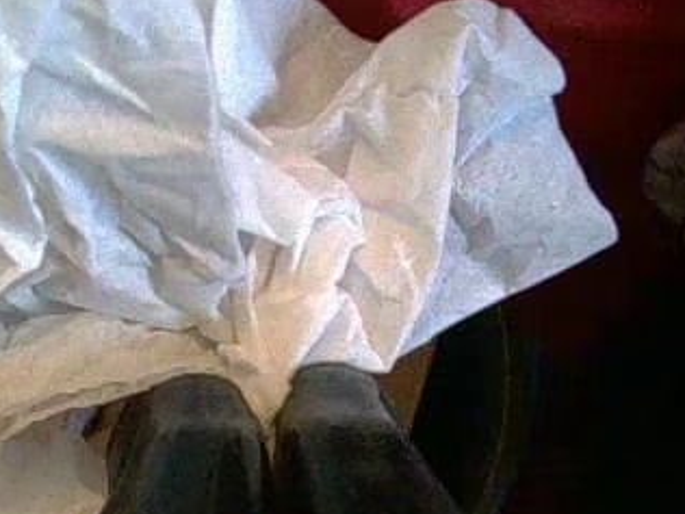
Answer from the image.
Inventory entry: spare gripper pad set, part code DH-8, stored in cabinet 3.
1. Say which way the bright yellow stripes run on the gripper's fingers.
The gripper's fingers have no bright yellow stripes; they are plain dark grey or black.
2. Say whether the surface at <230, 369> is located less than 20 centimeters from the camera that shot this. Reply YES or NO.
YES
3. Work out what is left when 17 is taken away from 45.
28
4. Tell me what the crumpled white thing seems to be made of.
thin, tissue-like paper
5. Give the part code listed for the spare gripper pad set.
The part code for the spare gripper pad set is DH-8.
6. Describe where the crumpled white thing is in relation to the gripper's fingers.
The crumpled white thing is at the tips of the gripper's two fingers.
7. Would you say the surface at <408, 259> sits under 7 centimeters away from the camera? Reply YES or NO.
NO
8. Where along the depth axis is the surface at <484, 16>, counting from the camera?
Somewhere near 12.2 centimeters.
